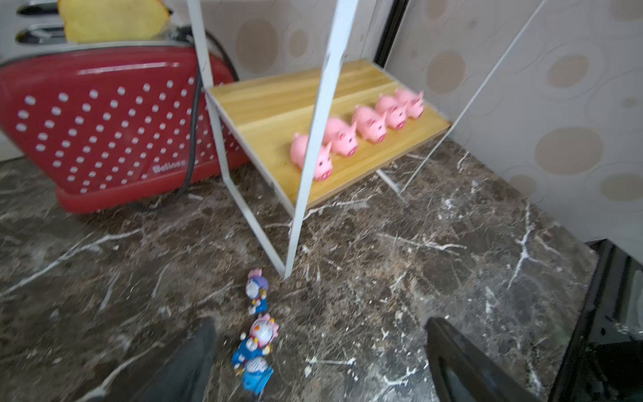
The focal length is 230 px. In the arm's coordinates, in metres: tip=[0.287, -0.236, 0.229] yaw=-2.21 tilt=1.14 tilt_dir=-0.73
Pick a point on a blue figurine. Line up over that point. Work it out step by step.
Blue figurine: at (258, 373)
Going straight down, the gripper lands at: (285, 366)
Error right in the picture ~ -0.030 m
Error up in the picture ~ -0.007 m
Picture right, in the arm's axes = (cos(yaw), sin(yaw)) = (cos(-2.21), sin(-2.21)) = (-0.597, -0.803)
Picture up, in the arm's axes = (-sin(yaw), cos(yaw)) = (0.803, -0.597)
Move = error right * picture right + error up * picture up = -0.030 * (-0.597, -0.803) + (-0.007) * (0.803, -0.597) = (0.012, 0.028) m
Goal = tip + move = (0.287, -0.236) + (0.012, 0.028) = (0.299, -0.208) m
Length of the move = sqrt(0.012**2 + 0.028**2) = 0.030 m
Lined up before the move (within 0.02 m)? 0.030 >= 0.02, so no
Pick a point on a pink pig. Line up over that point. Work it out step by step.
Pink pig: at (371, 123)
Going straight down, the gripper lands at: (285, 366)
Error right in the picture ~ 0.070 m
Error up in the picture ~ 0.207 m
Picture right, in the arm's axes = (cos(yaw), sin(yaw)) = (cos(-2.21), sin(-2.21)) = (-0.597, -0.803)
Picture up, in the arm's axes = (-sin(yaw), cos(yaw)) = (0.803, -0.597)
Move = error right * picture right + error up * picture up = 0.070 * (-0.597, -0.803) + 0.207 * (0.803, -0.597) = (0.124, -0.180) m
Goal = tip + move = (0.287, -0.236) + (0.124, -0.180) = (0.411, -0.416) m
Length of the move = sqrt(0.124**2 + (-0.180)**2) = 0.219 m
Lined up before the move (within 0.02 m)? 0.219 >= 0.02, so no
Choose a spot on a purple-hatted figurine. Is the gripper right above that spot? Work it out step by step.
Purple-hatted figurine: at (258, 282)
Going straight down, the gripper lands at: (285, 366)
Error right in the picture ~ -0.044 m
Error up in the picture ~ 0.082 m
Picture right, in the arm's axes = (cos(yaw), sin(yaw)) = (cos(-2.21), sin(-2.21)) = (-0.597, -0.803)
Picture up, in the arm's axes = (-sin(yaw), cos(yaw)) = (0.803, -0.597)
Move = error right * picture right + error up * picture up = -0.044 * (-0.597, -0.803) + 0.082 * (0.803, -0.597) = (0.092, -0.014) m
Goal = tip + move = (0.287, -0.236) + (0.092, -0.014) = (0.379, -0.250) m
Length of the move = sqrt(0.092**2 + (-0.014)**2) = 0.093 m
Lined up (within 0.02 m)? 0.093 >= 0.02, so no
